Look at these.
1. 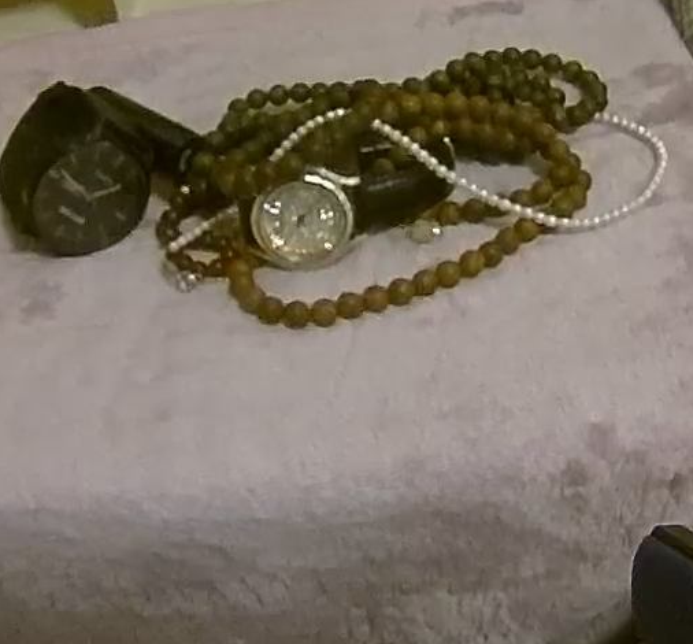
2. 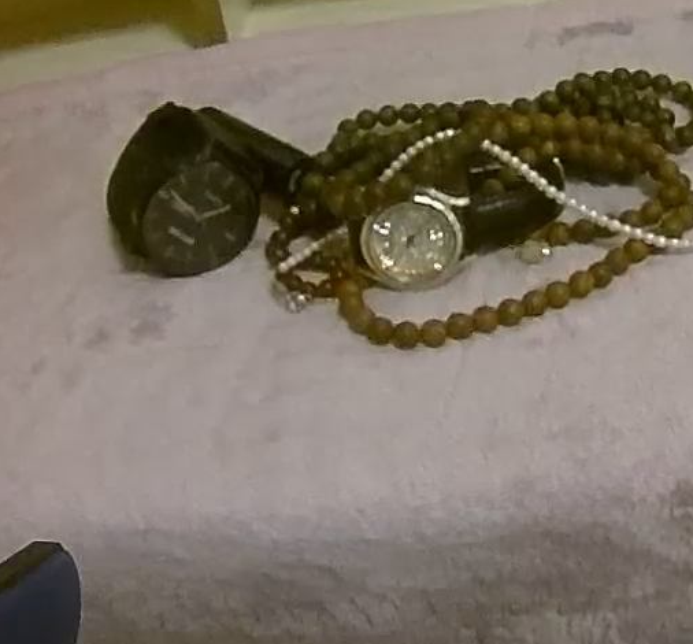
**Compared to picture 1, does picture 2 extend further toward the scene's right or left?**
left

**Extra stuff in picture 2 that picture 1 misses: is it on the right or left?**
left

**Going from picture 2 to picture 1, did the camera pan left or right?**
right

